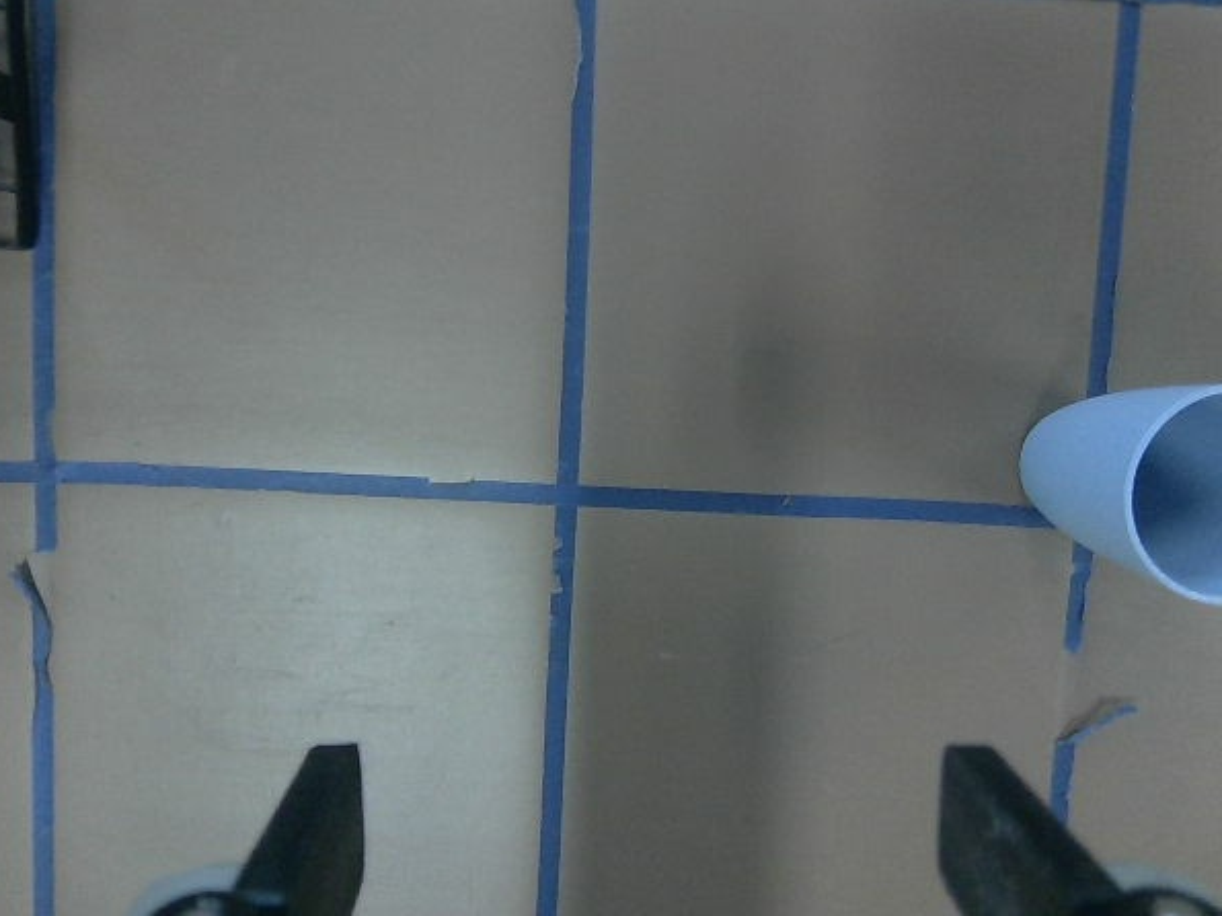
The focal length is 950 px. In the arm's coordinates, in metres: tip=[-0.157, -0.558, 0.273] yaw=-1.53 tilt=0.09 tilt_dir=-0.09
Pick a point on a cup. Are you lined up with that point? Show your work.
Cup: at (1124, 465)
Going straight down, the gripper lands at: (595, 537)
Gap right in the picture ≈ 0.183 m
Gap up in the picture ≈ 0.038 m
Picture right, in the arm's axes = (cos(yaw), sin(yaw)) = (cos(-1.53), sin(-1.53)) = (0.041, -0.999)
Picture up, in the arm's axes = (-sin(yaw), cos(yaw)) = (0.999, 0.041)
Move = gap right × picture right + gap up × picture up = 0.183 × (0.041, -0.999) + 0.038 × (0.999, 0.041) = (0.045, -0.181) m
New position = tip + move = (-0.157, -0.558) + (0.045, -0.181) = (-0.112, -0.739) m
Length of the move = √(0.045² + (-0.181)²) = 0.187 m
Lined up (within 0.02 m)? 0.187 ≥ 0.02, so no
